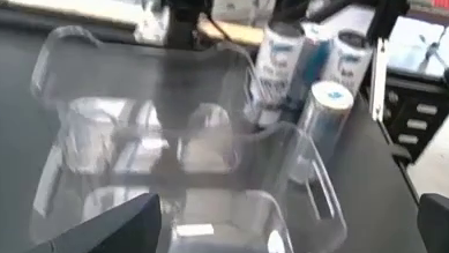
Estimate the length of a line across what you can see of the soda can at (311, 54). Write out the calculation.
Real size ≈ 14.2 cm
Edge pixels: (301, 109), (318, 24)
Apparent size = sqrt((318 - 301)^2 + (109 - 24)^2) = 87 px
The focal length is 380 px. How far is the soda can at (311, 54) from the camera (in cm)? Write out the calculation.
Depth = focal length * real size / apparent size = 380 * 14.2 / 87 = 62.0 cm
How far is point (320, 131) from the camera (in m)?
0.454
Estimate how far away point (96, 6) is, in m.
0.738
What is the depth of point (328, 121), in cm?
44.3
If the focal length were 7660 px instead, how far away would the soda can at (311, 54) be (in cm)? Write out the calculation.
Depth = focal length * real size / apparent size = 7660 * 14.2 / 87 = 1250.3 cm
